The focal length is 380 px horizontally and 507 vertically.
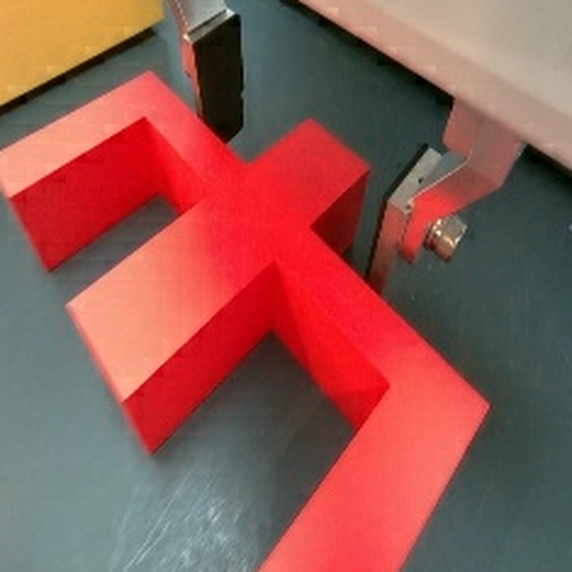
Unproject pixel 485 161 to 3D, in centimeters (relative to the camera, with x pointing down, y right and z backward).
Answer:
(-2.2, 4.7, -9.0)

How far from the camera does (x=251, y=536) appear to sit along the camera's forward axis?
0.353ft

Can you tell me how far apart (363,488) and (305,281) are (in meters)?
0.045

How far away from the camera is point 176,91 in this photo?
20.4cm

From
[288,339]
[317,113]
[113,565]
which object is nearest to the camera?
[113,565]

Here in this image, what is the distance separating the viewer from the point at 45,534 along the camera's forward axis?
0.341 feet

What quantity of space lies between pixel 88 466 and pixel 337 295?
8.4 centimetres

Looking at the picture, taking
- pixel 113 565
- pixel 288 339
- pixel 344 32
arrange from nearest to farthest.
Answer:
pixel 113 565 < pixel 288 339 < pixel 344 32

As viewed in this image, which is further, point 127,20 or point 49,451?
point 127,20

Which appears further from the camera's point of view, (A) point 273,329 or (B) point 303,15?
(B) point 303,15

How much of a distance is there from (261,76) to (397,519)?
0.614 feet

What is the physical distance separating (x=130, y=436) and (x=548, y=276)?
0.548 feet

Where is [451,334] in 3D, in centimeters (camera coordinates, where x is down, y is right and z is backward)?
(1.4, 6.1, -14.3)

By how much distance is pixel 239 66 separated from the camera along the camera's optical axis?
0.156 metres

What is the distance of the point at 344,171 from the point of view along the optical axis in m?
0.135

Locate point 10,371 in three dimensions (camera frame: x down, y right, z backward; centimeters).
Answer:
(2.2, -9.3, -12.5)

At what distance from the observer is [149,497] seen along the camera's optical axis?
11.0 cm

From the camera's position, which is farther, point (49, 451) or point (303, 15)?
point (303, 15)

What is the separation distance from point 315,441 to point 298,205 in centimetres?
5.8

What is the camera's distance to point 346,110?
0.204 meters

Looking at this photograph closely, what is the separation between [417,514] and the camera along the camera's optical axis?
84 millimetres

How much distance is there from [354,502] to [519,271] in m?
0.117

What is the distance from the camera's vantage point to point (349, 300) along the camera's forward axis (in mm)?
109
